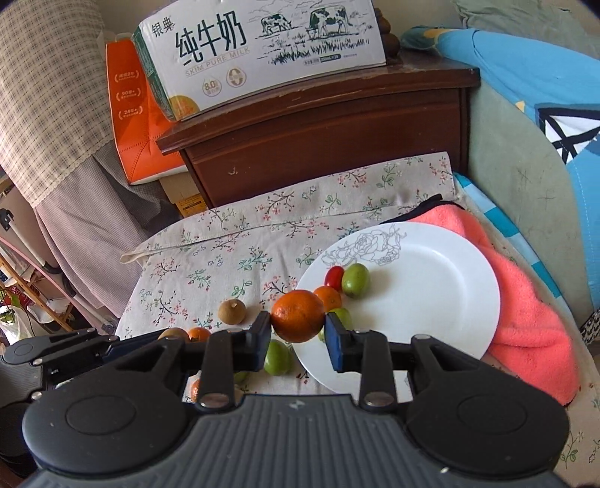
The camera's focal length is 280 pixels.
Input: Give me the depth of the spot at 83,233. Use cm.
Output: 50.6 cm.
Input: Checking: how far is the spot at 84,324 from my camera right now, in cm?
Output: Around 72.0 cm.
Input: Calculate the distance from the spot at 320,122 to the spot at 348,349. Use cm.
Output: Roughly 34.1 cm.
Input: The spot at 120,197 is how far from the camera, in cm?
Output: It's about 52.1 cm away.
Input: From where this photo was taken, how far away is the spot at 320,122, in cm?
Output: Approximately 35.9 cm.
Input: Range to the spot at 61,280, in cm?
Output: About 60.1 cm.
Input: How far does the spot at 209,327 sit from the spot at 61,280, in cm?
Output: Roughly 65.5 cm in a straight line.
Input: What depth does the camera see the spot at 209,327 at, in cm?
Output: Somewhere near 30.6 cm.
